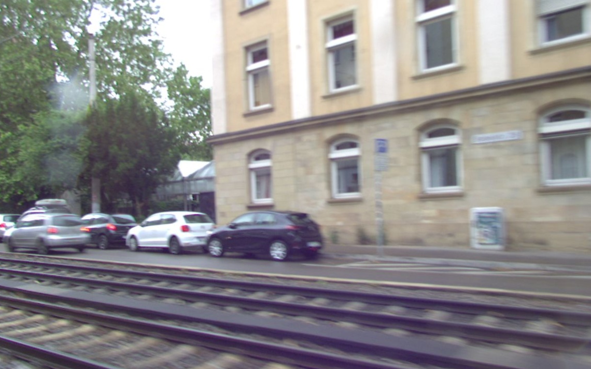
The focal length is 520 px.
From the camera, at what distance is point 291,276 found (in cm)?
1236

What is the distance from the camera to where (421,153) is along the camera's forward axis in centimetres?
1697

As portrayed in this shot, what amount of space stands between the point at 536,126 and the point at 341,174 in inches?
276

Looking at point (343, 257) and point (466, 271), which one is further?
point (343, 257)

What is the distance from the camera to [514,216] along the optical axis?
592 inches

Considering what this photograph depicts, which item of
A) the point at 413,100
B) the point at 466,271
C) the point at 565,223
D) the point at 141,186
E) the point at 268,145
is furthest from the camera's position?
the point at 141,186

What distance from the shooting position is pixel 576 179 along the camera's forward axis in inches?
578

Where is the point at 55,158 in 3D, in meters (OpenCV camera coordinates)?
(-12.91, -1.39, 27.22)

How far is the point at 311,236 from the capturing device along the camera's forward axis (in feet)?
49.0

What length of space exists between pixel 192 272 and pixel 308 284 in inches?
178

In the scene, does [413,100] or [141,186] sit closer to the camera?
[413,100]

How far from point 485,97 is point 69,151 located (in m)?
21.9

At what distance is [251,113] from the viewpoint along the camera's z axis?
21.8 meters

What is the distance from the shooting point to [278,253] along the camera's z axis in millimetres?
14612

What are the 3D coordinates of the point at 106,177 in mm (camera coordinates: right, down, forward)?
(-10006, -382, 26827)

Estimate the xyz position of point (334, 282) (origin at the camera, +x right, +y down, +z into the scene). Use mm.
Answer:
(836, 2055, 11139)

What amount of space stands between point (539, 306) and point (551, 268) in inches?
205

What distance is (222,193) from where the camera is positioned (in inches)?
880

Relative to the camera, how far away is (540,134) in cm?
1474

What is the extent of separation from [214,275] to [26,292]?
444 centimetres

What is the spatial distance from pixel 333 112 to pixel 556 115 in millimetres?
7263

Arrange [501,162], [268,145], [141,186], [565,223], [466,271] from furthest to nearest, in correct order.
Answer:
[141,186]
[268,145]
[501,162]
[565,223]
[466,271]

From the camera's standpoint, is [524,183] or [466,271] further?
[524,183]
